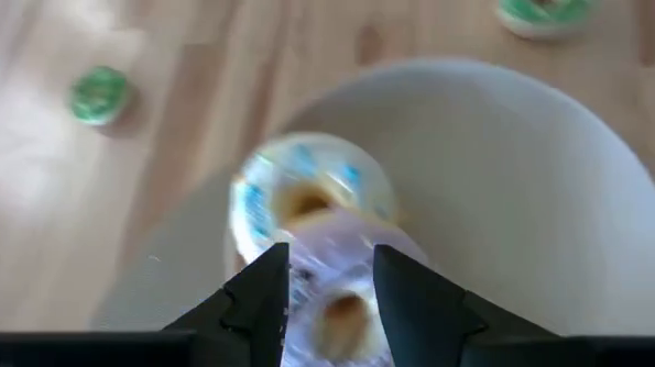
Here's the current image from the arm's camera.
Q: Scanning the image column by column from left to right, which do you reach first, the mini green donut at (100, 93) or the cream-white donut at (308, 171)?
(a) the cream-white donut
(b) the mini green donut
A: b
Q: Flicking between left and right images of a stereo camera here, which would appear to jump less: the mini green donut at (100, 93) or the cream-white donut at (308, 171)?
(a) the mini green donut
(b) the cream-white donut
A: a
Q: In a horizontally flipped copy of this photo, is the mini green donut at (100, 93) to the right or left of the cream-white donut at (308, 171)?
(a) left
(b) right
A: b
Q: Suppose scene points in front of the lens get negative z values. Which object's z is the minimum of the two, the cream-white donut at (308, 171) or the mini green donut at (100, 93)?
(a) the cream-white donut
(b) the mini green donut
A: b
